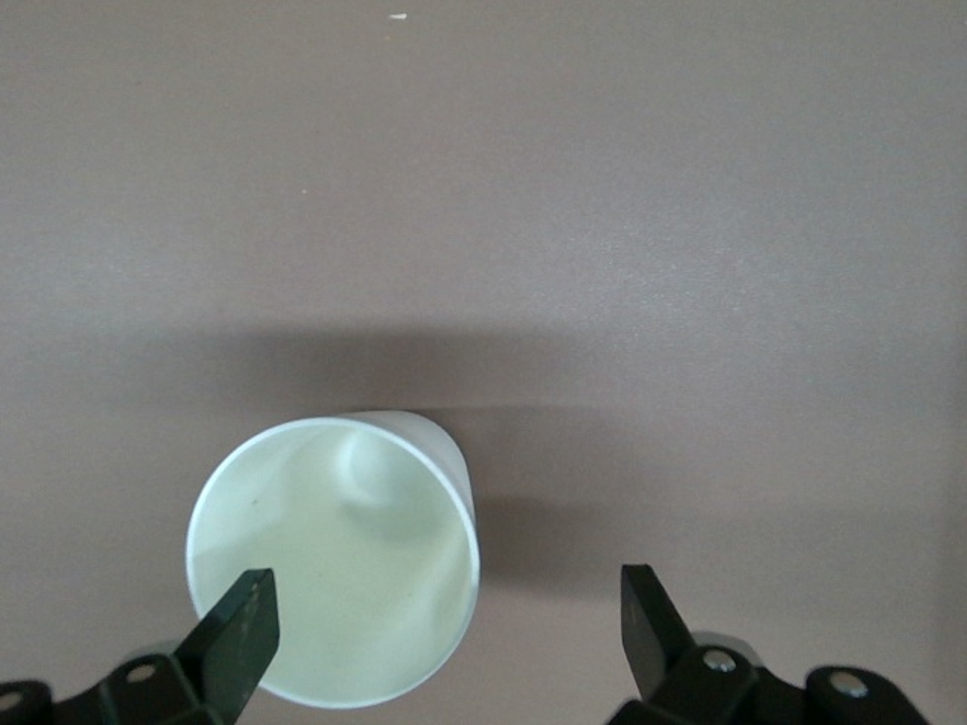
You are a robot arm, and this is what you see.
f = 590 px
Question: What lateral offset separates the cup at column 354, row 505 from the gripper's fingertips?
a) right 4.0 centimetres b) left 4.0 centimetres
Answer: b

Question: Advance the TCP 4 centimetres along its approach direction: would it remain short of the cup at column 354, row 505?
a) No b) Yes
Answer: b

